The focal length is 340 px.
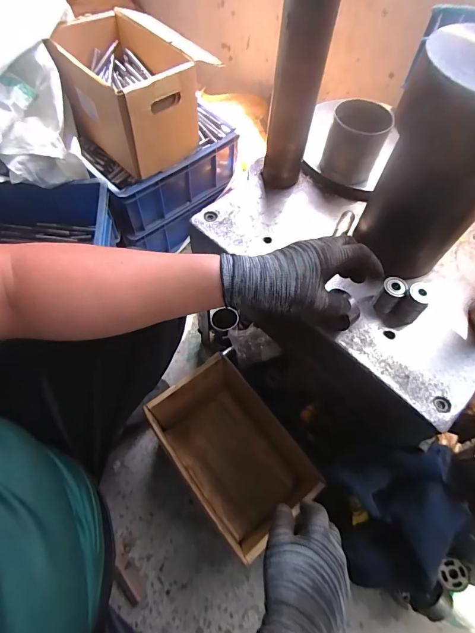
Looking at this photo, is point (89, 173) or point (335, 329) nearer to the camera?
point (335, 329)

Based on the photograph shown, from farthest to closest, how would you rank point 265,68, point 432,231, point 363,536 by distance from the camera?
point 265,68 > point 363,536 > point 432,231

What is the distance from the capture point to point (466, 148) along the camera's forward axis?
323 millimetres

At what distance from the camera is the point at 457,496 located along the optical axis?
0.506 metres

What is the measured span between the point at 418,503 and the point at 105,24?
3.634 ft

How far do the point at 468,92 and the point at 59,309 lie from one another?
0.426 m

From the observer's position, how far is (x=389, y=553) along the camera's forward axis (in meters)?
0.529

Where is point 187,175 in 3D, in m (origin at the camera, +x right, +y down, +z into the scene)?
(-0.130, -0.366, 0.880)

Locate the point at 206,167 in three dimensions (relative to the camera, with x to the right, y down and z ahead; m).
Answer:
(-0.087, -0.416, 0.949)

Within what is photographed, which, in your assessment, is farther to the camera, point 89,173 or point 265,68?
point 265,68

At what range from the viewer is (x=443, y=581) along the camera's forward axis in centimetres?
54.9

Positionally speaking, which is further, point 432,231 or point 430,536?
point 430,536

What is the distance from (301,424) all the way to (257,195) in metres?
0.521

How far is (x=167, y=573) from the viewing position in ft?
2.166

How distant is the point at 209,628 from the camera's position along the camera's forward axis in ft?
2.052

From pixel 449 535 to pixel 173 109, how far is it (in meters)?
0.895

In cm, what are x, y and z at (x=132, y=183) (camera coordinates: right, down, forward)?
(-24.3, -30.6, 78.1)

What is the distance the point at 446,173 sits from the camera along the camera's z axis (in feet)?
1.157

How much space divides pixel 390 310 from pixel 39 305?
1.395 feet

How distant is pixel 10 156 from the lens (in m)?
0.636

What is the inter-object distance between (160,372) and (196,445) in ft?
1.178

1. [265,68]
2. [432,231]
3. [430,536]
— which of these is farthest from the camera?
[265,68]

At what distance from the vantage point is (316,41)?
1.277 feet
